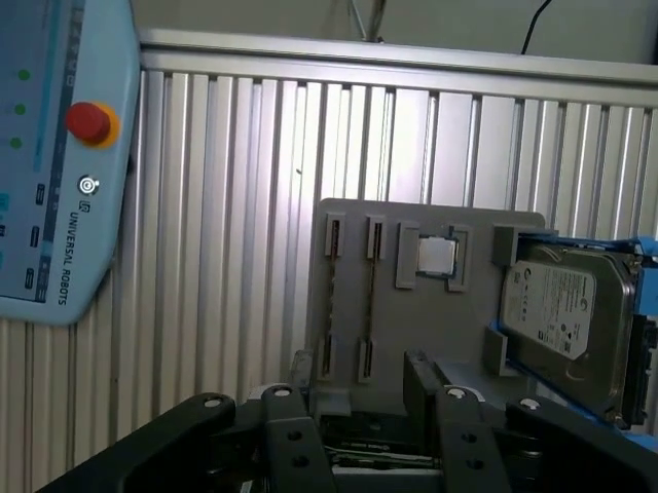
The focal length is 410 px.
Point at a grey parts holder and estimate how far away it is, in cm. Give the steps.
Pixel: (389, 295)
Edge pixels: (310, 305), (497, 316)
Size in the image = √((497 - 310)² + (316 - 305)²) = 187 px
Real size ≈ 17.1 cm
Distance = focal length × real size / size in the image = 410 × 17.1 / 187 = 37.5 cm
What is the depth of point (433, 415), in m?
0.115
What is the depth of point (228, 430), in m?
0.103
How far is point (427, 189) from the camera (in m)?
0.369
